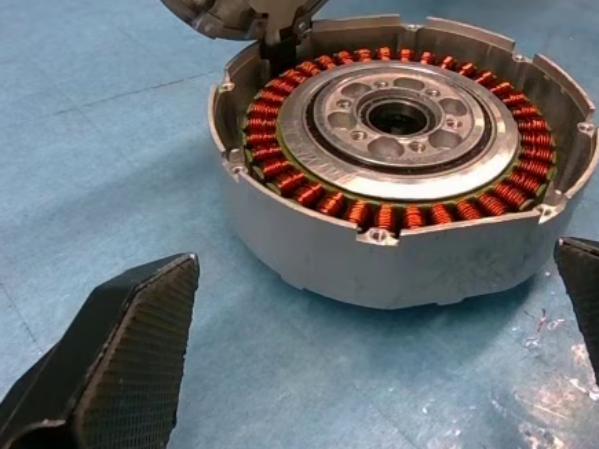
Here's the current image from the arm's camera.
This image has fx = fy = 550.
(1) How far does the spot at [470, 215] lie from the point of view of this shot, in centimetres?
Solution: ~11.5 cm
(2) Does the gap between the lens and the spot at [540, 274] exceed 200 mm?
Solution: no
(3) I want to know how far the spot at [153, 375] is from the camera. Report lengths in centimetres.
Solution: ~8.6 cm
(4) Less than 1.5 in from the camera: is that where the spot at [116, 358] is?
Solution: no
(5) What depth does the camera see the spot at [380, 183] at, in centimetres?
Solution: ~12.0 cm
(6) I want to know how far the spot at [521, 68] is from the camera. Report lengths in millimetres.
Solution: ~149 mm
